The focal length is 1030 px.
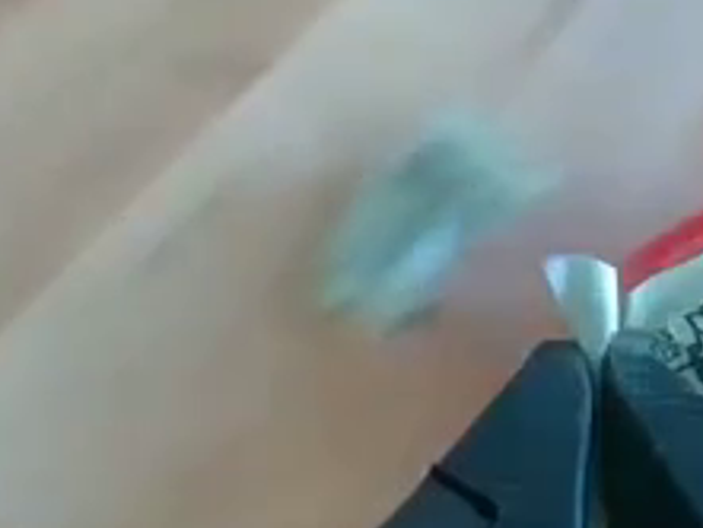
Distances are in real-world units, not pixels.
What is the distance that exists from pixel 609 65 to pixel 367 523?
0.440 feet

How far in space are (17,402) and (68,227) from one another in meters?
0.03

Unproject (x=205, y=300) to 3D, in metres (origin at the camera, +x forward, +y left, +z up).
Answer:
(0.201, 0.026, -0.007)

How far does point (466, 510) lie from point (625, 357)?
0.117ft

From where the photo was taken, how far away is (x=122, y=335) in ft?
0.64

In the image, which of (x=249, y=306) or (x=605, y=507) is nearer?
(x=605, y=507)

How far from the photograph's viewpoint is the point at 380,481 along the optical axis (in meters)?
0.20

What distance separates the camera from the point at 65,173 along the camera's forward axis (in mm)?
204

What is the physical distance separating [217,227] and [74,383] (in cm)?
4.0

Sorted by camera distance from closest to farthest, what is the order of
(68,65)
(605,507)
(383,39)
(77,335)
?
(605,507) → (77,335) → (68,65) → (383,39)

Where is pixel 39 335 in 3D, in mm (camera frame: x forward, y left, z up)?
(190, 53, -12)

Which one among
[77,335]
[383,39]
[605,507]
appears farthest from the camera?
[383,39]

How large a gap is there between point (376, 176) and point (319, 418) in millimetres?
55

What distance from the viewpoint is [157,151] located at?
8.31 inches

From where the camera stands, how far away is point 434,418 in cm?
20.4

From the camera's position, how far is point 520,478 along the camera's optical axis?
7.4 cm

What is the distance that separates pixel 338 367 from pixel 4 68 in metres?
0.09

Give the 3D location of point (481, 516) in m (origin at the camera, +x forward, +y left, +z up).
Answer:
(0.068, -0.009, -0.017)

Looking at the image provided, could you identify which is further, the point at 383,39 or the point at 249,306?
the point at 383,39

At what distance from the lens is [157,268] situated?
0.660 feet

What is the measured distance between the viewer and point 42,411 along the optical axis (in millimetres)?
184

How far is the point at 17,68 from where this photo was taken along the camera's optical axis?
0.21m

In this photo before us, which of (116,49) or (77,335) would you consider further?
(116,49)
